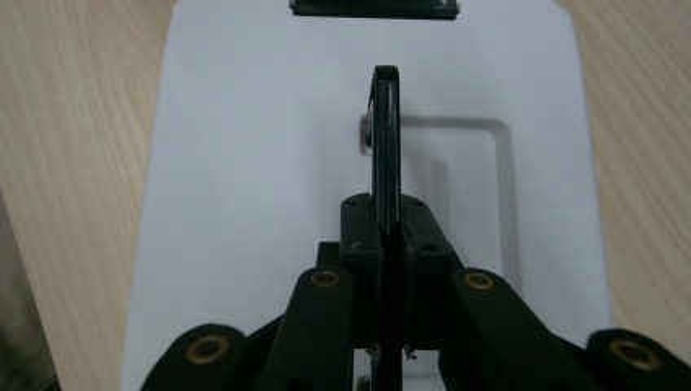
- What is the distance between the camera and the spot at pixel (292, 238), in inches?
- Estimated at 5.3 in.
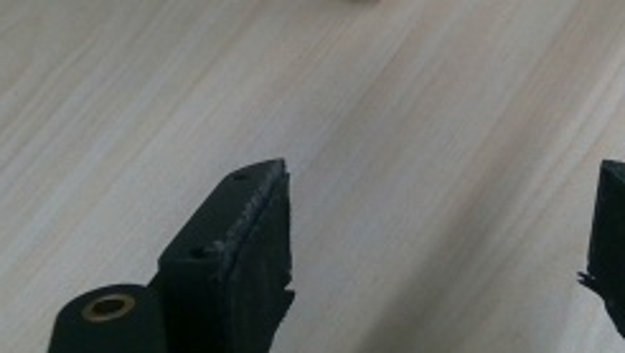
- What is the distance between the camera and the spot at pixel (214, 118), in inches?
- Estimated at 6.9 in.
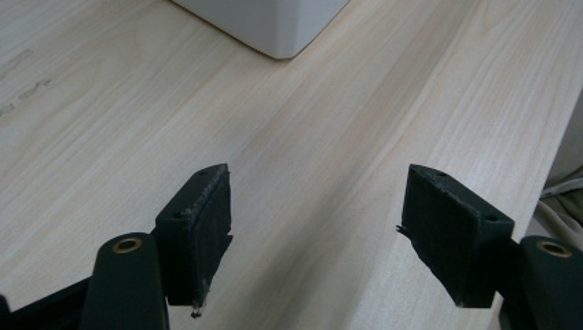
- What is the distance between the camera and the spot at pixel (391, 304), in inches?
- Estimated at 5.5 in.
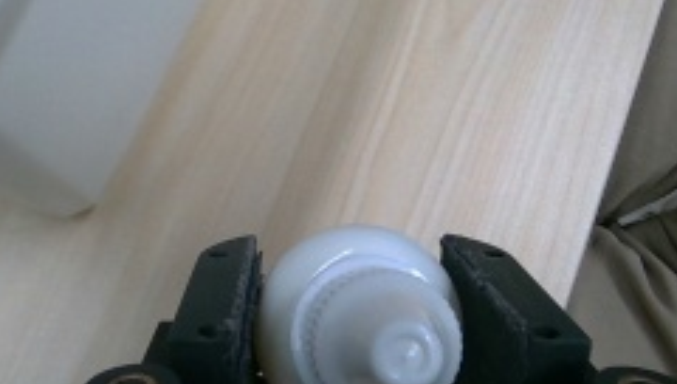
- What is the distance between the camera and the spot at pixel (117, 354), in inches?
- Estimated at 7.7 in.
